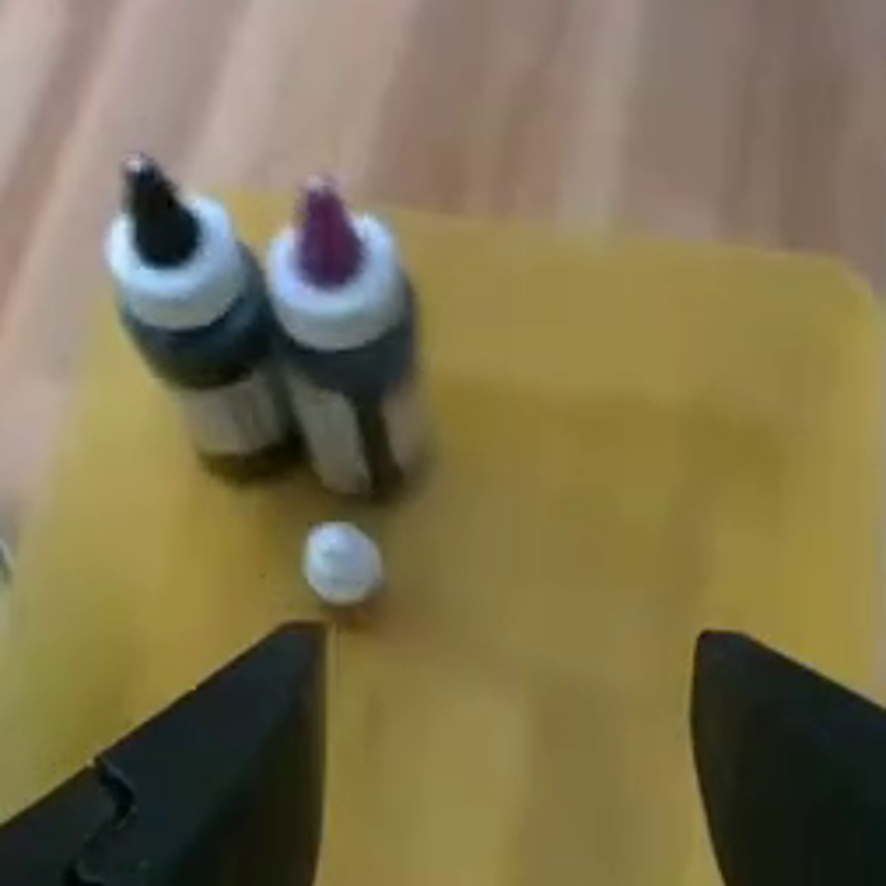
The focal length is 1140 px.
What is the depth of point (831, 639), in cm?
29.9
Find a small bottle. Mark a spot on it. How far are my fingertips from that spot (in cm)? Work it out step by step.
Where the fingertips would meet: at (534, 690), depth ≈ 11.0 cm
Small bottle: at (337, 285), depth ≈ 23.5 cm
Forward = object depth - fingertip depth = 23.5 - 11.0 = 12.5 cm
Right of the fingertips ≈ -2.9 cm
Down from the fingertips ≈ -6.2 cm
Straight-line distance = √(forward² + right² + down²) = √(12.5² + (-2.9)² + (-6.2)²) = 14.3 cm
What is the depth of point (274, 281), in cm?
23.7
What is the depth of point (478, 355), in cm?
33.8
